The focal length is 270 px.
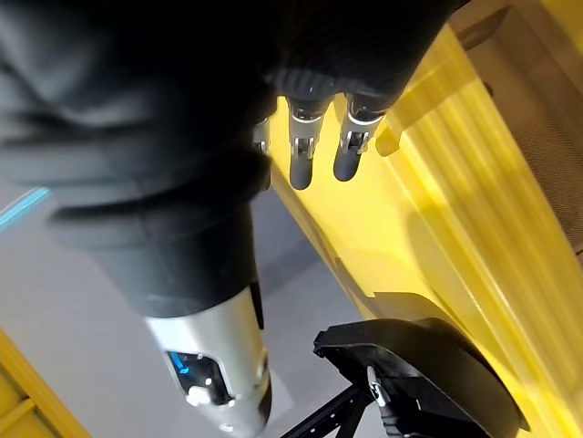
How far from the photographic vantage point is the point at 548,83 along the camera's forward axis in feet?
1.376

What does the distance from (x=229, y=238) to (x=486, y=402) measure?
0.257 m

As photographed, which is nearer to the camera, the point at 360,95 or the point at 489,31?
the point at 360,95

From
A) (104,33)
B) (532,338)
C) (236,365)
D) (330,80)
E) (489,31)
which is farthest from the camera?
(489,31)

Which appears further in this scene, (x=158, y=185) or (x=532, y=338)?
(x=532, y=338)

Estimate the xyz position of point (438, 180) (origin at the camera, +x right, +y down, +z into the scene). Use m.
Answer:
(0.097, -0.031, 0.173)

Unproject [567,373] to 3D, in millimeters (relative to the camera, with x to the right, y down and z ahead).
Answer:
(205, 103, 193)

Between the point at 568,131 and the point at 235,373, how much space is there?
0.606 metres

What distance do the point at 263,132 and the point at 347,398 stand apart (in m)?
0.678

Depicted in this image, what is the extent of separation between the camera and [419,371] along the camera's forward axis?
235 mm

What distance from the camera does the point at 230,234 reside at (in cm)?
7.6

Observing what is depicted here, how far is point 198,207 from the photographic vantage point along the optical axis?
0.212 ft

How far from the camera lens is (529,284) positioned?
0.564 feet

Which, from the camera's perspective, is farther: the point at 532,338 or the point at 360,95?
the point at 532,338

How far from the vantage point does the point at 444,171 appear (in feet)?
0.563

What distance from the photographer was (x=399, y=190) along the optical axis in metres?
0.191

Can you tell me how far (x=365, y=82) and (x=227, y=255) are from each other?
63mm

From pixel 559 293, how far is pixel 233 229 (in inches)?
9.29

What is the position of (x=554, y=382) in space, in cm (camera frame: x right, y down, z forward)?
(19.4, 10.9, 19.2)

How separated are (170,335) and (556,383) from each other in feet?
0.866

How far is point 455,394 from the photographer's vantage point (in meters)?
0.212

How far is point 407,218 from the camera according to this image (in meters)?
0.203

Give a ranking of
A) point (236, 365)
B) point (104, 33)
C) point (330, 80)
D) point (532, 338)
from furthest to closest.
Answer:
point (532, 338), point (236, 365), point (330, 80), point (104, 33)
